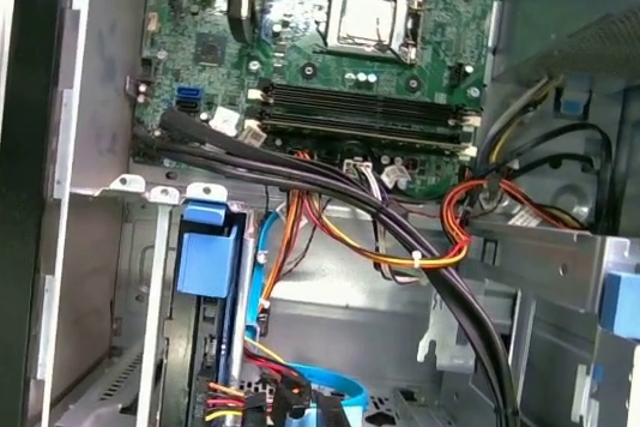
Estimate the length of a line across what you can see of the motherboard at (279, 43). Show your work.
Physical size: about 24.2 cm
Opposite edges: (145, 27), (485, 68)
Size in the image = sqrt((485 - 145)^2 + (68 - 27)^2) = 342 px
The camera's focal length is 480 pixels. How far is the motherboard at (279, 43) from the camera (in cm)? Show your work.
Distance = focal length * physical size / size in the image = 480 * 24.2 / 342 = 34.0 cm
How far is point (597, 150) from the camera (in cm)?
34.5
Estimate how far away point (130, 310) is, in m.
0.36
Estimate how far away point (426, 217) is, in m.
0.35
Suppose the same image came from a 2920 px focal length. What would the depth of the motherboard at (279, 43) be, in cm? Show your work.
Distance = focal length * physical size / size in the image = 2920 * 24.2 / 342 = 206.6 cm
